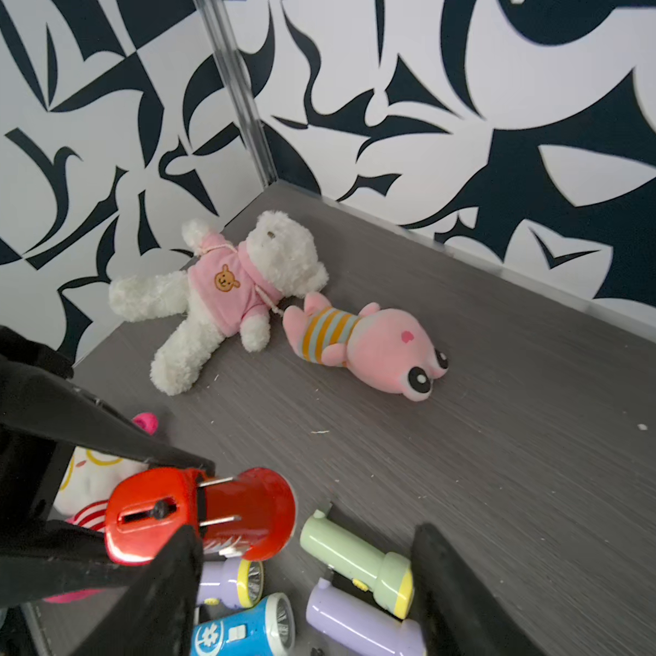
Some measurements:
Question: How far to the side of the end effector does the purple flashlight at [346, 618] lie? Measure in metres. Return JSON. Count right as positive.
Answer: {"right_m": 0.029}

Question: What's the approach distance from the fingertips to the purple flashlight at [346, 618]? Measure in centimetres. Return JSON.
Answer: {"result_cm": 13.4}

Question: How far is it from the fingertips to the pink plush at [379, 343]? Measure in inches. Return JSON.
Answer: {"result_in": 13.4}

